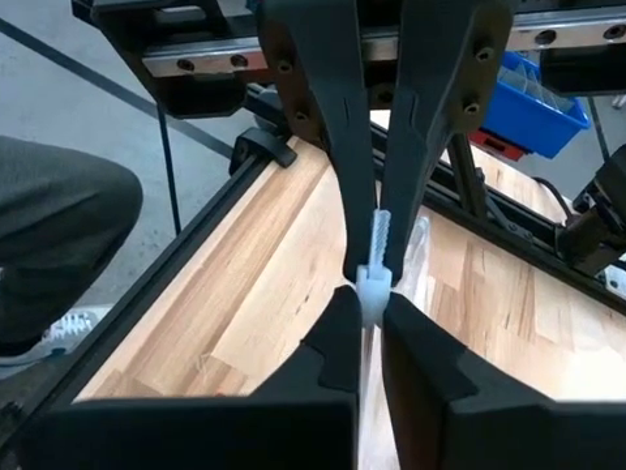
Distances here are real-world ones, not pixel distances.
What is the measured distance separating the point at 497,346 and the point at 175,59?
359 millimetres

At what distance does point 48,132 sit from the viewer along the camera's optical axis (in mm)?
1458

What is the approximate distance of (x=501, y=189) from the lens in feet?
1.809

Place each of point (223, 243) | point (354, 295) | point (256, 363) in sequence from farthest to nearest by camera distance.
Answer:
point (223, 243)
point (256, 363)
point (354, 295)

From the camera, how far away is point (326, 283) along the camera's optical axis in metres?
0.363

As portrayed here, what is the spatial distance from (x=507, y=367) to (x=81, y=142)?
1.533m

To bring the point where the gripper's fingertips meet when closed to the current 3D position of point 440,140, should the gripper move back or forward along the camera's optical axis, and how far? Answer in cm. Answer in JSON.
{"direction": "forward", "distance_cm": 2.0}

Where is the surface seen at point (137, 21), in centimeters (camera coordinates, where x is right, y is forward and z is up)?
(-5.8, 14.3, 7.1)

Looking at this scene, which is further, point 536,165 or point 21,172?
point 536,165

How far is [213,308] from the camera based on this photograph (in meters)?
0.315

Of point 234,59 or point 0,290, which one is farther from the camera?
point 0,290

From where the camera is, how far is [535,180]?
59.7cm

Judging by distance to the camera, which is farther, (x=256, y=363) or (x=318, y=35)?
(x=256, y=363)

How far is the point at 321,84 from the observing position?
0.397 ft

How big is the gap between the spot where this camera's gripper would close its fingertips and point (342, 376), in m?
0.047

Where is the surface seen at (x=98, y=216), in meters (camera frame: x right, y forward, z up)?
(-0.291, 0.584, 0.025)

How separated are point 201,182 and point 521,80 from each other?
140.9 cm

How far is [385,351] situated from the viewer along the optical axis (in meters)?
0.089

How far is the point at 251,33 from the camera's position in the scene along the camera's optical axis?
149 mm

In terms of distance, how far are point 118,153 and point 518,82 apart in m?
1.614

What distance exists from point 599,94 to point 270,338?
25.0cm

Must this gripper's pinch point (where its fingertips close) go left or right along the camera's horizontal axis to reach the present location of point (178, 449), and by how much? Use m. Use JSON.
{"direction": "left", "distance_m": 0.027}

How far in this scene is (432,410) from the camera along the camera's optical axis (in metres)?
0.063

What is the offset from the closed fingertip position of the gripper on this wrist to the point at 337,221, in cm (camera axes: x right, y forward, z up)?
(0.8, 30.6, 3.2)

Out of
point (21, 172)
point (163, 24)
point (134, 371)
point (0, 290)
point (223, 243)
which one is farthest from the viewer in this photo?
point (0, 290)

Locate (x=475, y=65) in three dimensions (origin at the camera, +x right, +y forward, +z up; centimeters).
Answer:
(4.9, 12.4, 5.1)

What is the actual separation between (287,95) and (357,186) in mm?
50
